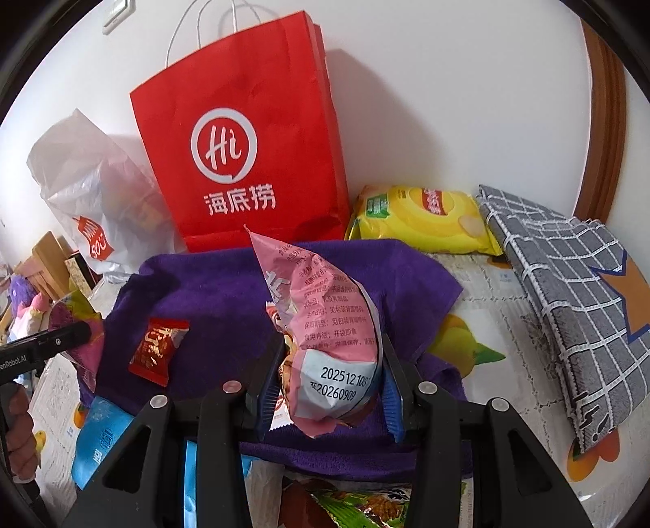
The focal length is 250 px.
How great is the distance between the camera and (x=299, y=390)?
0.082 meters

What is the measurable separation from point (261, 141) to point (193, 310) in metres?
0.197

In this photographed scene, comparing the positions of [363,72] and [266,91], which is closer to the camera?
[266,91]

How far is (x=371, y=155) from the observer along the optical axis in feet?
1.025

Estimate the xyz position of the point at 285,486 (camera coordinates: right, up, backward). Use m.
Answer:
(-0.029, -0.136, -0.118)

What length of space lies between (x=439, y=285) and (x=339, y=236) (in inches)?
4.75

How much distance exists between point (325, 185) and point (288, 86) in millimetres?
104

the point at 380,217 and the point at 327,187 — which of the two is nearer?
the point at 327,187

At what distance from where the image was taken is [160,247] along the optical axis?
0.310 metres

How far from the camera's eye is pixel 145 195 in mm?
281

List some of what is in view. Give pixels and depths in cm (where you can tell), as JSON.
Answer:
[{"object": "yellow chip bag", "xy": [422, 219], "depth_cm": 26.7}, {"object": "small red candy packet", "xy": [158, 349], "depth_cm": 18.8}, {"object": "pale pink snack packet", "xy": [325, 324], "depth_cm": 9.0}, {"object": "green packet", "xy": [365, 503]}, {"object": "folded grey checked cloth", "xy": [568, 292]}, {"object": "blue packet", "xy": [101, 443]}]

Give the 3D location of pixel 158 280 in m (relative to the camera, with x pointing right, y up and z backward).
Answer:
(-0.228, -0.004, -0.275)

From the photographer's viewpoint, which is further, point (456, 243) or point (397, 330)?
point (456, 243)

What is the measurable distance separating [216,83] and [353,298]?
0.779ft

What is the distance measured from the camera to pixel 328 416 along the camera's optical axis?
0.084m

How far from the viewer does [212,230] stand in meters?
0.289

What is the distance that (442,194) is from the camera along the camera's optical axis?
293mm

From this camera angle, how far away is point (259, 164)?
22.4 cm
